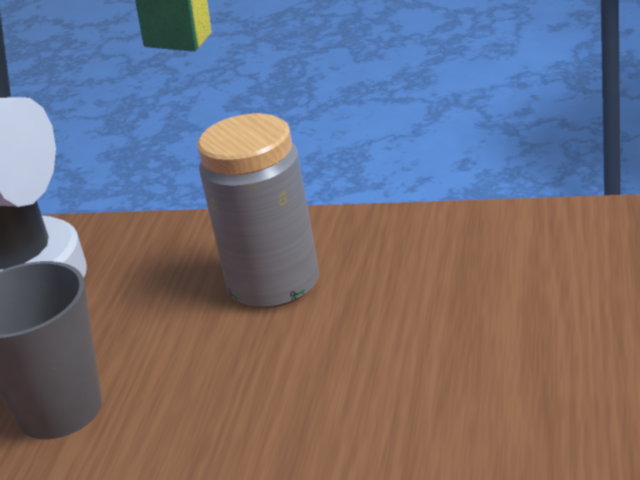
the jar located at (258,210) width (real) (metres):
0.066
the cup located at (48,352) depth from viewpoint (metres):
0.677
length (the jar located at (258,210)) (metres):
0.135
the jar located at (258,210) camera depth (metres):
0.756
